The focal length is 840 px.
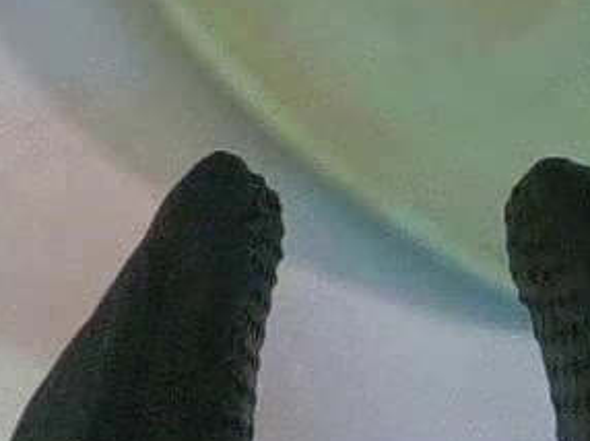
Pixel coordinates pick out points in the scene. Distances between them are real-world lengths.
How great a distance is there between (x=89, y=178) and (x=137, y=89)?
25mm

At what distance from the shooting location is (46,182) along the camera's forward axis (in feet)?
0.48

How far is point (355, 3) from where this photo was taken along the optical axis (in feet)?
0.77

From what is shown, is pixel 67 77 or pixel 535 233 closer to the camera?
pixel 535 233

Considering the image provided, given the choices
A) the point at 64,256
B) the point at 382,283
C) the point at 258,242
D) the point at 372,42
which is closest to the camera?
the point at 258,242

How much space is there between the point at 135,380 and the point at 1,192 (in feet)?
0.28

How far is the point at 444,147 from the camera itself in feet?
0.71

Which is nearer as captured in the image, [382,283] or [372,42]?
[382,283]

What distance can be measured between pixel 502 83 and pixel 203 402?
207mm

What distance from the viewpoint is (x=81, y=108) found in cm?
16.0

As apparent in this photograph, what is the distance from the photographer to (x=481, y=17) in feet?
0.89

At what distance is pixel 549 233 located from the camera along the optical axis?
0.09 m

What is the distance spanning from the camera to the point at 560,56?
285 mm

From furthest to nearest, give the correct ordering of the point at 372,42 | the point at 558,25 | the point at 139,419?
the point at 558,25
the point at 372,42
the point at 139,419

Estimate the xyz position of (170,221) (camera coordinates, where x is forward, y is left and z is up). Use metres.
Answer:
(0.090, 0.013, 0.000)

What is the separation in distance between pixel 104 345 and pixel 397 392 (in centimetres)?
9.8

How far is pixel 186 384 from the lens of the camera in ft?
0.22

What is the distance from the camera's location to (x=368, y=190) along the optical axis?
17.8 centimetres

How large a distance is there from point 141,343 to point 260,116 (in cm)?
10.0

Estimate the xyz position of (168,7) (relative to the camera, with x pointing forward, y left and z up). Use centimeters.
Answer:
(17.3, 2.6, 4.5)

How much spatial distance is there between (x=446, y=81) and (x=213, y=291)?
0.17m

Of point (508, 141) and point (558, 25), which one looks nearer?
point (508, 141)

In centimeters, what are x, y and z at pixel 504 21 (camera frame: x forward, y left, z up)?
(27.9, -7.2, 6.8)
